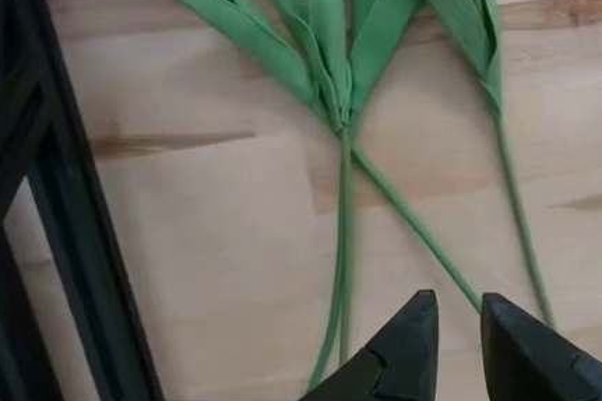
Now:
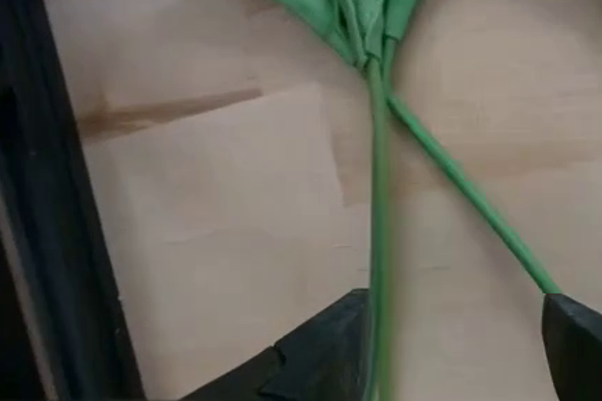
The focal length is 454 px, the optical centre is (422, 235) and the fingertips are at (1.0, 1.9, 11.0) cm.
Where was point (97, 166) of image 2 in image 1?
[108, 180]
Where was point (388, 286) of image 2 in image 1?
[346, 268]
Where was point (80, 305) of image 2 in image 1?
[106, 287]
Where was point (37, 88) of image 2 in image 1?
[65, 120]
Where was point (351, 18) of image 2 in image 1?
[332, 99]
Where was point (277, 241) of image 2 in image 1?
[265, 238]
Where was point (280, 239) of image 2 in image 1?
[267, 237]
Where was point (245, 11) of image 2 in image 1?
[241, 77]
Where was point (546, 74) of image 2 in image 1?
[446, 139]
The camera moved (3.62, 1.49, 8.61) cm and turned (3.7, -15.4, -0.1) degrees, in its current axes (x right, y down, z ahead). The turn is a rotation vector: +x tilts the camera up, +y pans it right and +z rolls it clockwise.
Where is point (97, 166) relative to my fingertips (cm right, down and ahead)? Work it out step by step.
Match in image 1: (108, 180)
Lens distortion: small
Without the rotation = (108, 180) rotated by (-3.7, 15.4, 0.1) degrees = (264, 214)
Shift in x = 264 − 97 = 167 px
Pixels from centre = 264 − 422 = -158 px
Depth = (focal length × move right − pixels from centre × move ahead) / shift = (454 × 3.62 − (-158) × 8.61) / 167 = (1643.48 − (-1360.38)) / 167 = 3003.86 / 167 = 18.0 cm
Right of the camera ≈ -13.1 cm
Down from the camera ≈ -2.8 cm
From the fingertips = (right, down, depth) − fingertips = (-13.1, -2.8, 18.0) − (1.0, 1.9, 11.0) = (-14.1, -4.7, 7.0) cm
Is that point where the fingertips would close? no
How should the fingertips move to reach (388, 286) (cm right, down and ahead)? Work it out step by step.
Match in image 1: (346, 268)
Lens distortion: small
Without the rotation = (346, 268) rotated by (-3.7, 15.4, 0.1) degrees = (469, 297)
Shift in x = 469 − 388 = 81 px
Pixels from centre = 469 − 422 = 47 px
Depth = (focal length × move right − pixels from centre × move ahead) / shift = (454 × 3.62 − 47 × 8.61) / 81 = (1643.48 − 404.67) / 81 = 1238.81 / 81 = 15.3 cm
Right of the camera = (x − centre x) × depth / focal length = (388 − 422) × 15.3 / 454 = -1.1 cm
Down from the camera = (y − centre y) × depth / focal length = (286 − 235) × 15.3 / 454 = 1.7 cm
From the fingertips = (right, down, depth) − fingertips = (-1.1, 1.7, 15.3) − (1.0, 1.9, 11.0) = (-2.1, -0.2, 4.3) cm
Is that point where the fingertips would close? no
